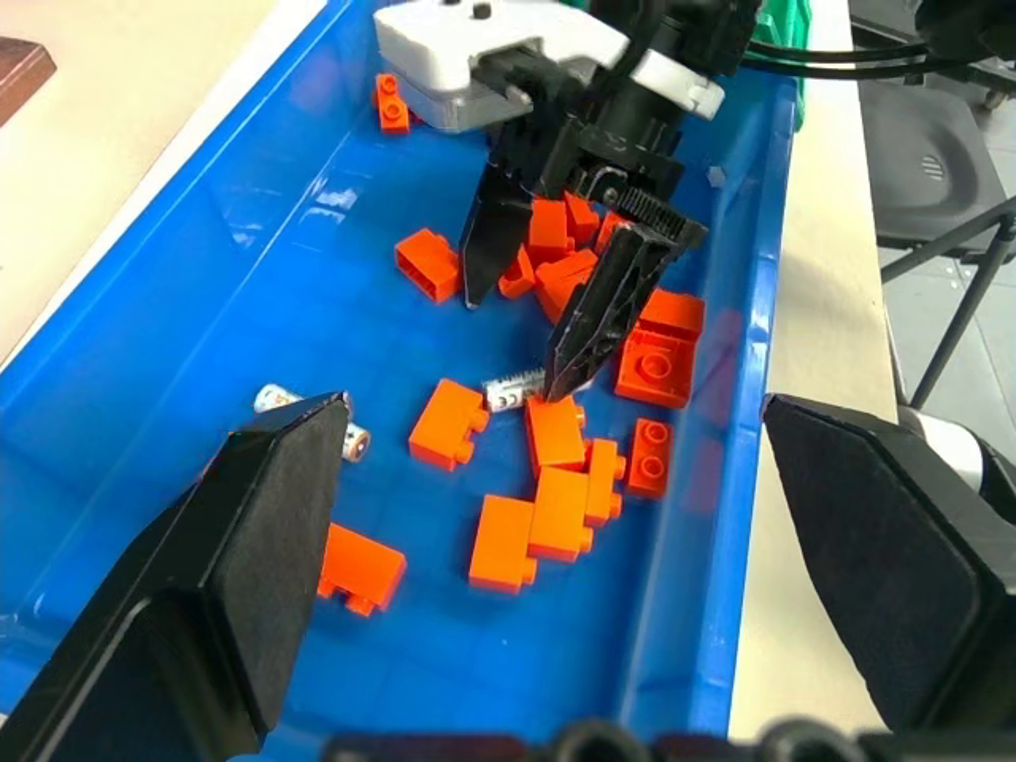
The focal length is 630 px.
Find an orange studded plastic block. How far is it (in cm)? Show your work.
Location: (453, 413)
Edges: (432, 463), (468, 390)
Apparent size = √((468 - 432)² + (463 - 390)²) = 81 px
Physical size ≈ 3.1 cm
Distance from the camera = focal length × physical size / apparent size = 630 × 3.1 / 81 = 24.1 cm
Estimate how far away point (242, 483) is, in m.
0.069
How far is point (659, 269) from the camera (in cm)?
20.5
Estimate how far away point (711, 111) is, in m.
0.193
